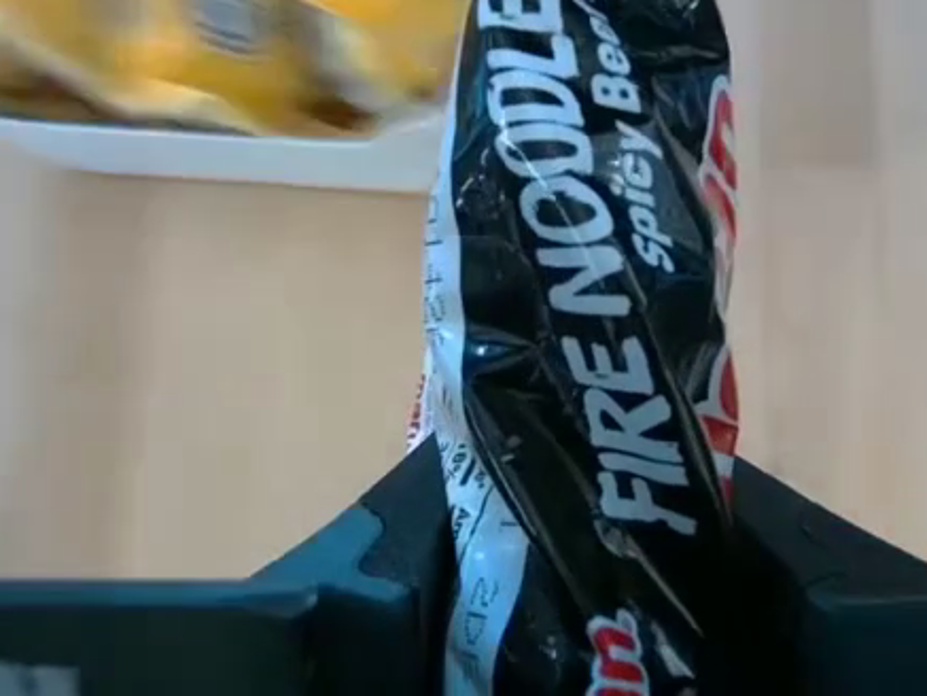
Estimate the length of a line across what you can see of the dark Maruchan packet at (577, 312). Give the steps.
Physical size ≈ 3.1 cm
Edge pixels: (425, 312), (722, 312)
Size in pixels = 722 - 425 = 297 px
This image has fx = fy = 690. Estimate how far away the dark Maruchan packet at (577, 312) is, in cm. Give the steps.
Depth = focal length · physical size / size in pixels = 690 · 3.1 / 297 = 7.2 cm
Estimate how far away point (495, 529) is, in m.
0.066
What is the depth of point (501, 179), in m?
0.070
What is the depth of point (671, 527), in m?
0.064
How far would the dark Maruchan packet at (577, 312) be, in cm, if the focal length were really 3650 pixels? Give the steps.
Depth = focal length · physical size / size in pixels = 3650 · 3.1 / 297 = 38.1 cm
